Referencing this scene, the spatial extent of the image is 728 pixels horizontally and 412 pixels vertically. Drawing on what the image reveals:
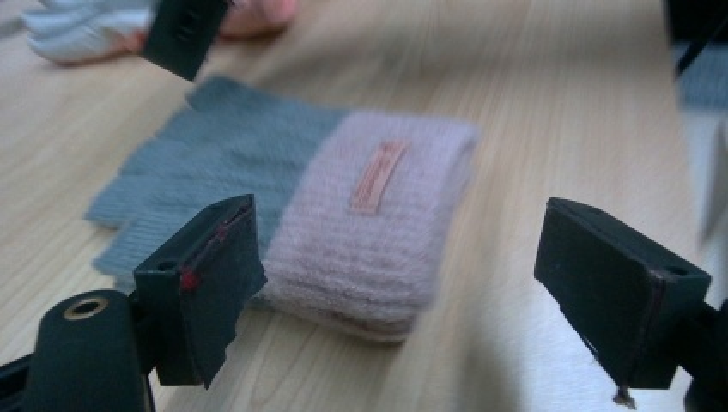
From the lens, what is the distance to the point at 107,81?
0.256 meters

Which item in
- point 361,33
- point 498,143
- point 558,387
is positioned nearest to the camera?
point 558,387

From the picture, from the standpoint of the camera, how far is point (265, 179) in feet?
0.526

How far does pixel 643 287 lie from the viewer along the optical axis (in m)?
0.065

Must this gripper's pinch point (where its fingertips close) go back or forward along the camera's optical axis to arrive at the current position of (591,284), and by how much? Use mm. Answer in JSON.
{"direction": "back", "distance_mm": 36}

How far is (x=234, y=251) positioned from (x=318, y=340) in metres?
0.057

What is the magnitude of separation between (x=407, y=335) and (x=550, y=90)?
154 mm

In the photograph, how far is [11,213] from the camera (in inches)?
7.25

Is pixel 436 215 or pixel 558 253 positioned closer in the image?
pixel 558 253

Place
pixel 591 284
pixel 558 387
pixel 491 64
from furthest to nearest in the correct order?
pixel 491 64, pixel 558 387, pixel 591 284

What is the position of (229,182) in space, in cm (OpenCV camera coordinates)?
(-5.9, -1.0, 16.2)

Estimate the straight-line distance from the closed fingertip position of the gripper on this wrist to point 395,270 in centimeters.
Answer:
1.4

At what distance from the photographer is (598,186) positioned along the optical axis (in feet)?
0.505

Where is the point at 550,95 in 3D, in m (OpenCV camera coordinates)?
(0.097, -0.058, 0.194)

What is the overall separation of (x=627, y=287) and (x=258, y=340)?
4.31 inches

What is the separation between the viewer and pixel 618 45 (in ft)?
0.706

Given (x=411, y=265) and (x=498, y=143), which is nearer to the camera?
(x=411, y=265)

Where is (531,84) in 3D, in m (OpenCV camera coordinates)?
(0.091, -0.066, 0.201)

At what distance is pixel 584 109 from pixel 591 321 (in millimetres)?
143

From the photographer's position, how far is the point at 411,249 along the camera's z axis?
0.399ft

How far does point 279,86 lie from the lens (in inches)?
8.95

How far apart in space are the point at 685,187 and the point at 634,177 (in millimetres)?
18

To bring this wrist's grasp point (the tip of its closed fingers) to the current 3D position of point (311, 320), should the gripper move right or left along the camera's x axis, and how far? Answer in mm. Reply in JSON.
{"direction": "left", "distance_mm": 28}

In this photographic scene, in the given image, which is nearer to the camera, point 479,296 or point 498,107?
point 479,296

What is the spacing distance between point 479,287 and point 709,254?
0.081 metres

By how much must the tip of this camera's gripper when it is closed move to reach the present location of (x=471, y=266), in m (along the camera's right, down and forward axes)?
(0.030, 0.015, 0.024)

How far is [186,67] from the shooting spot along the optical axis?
158 mm
